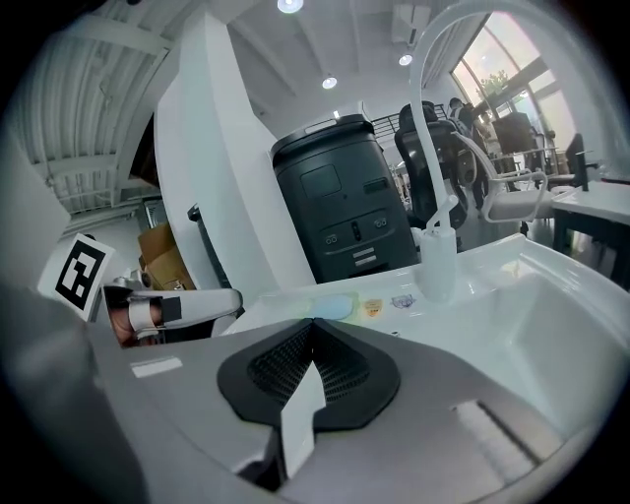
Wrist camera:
[request] Is it more than 8 inches from the camera to the surface at (247, 152)? (yes/no)
[reply] Yes
[request] Is it more than 60 inches from the camera to the surface at (378, 242)? (yes/no)
[reply] No
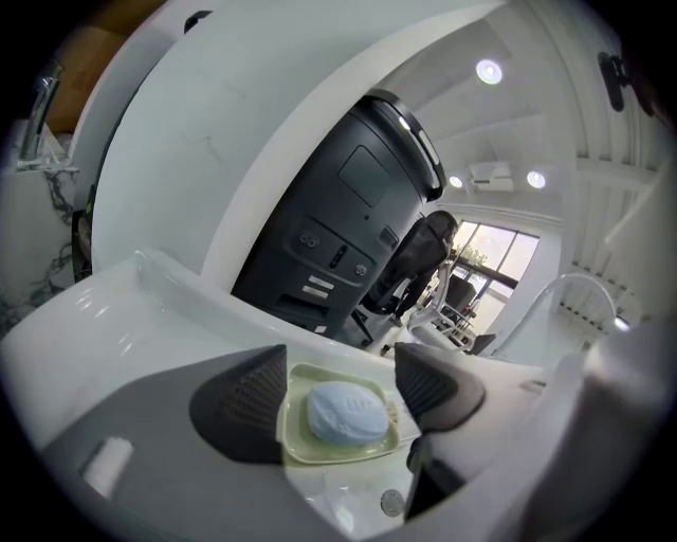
[request] Is it more than 8 inches from the camera to the surface at (358, 390)? (yes/no)
[reply] No
[request] Is it more than 40 inches from the camera to the surface at (453, 299)? (yes/no)
[reply] Yes
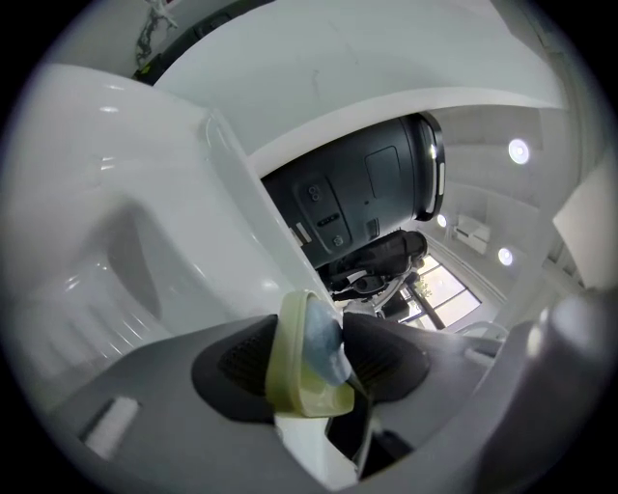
[request] Is it more than 2 inches from the camera to the surface at (248, 311)? (yes/no)
[reply] Yes
[request] Is it more than 2 inches from the camera to the surface at (217, 150)? (yes/no)
[reply] Yes
